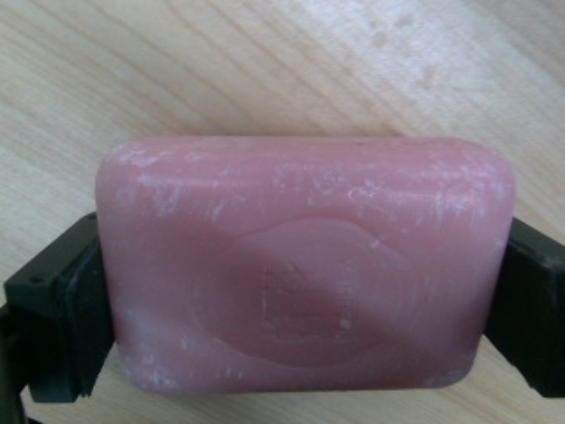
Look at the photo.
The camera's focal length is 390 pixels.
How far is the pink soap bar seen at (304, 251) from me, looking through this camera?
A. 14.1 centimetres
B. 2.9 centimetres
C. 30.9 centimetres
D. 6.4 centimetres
D
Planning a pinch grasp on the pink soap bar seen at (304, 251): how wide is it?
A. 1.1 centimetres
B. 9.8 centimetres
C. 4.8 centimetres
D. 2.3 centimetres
C
